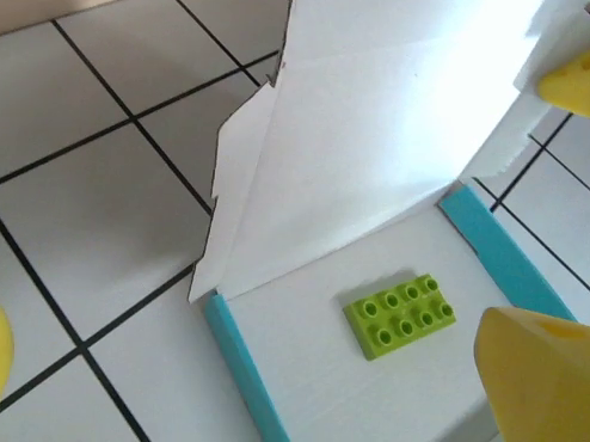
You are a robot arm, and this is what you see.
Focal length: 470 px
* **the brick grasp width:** 0.031 meters
